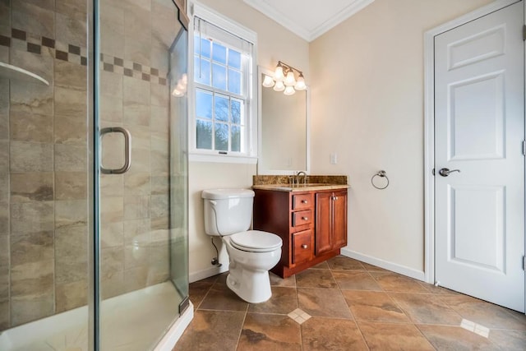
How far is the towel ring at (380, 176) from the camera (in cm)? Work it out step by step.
Opposite edges: (380, 169), (380, 190)
Actual size: about 19.4 cm
Size in pixels = 190 - 169 = 21 px
Focal length: about 220 px
Depth = focal length * actual size / size in pixels = 220 * 19.4 / 21 = 203.2 cm
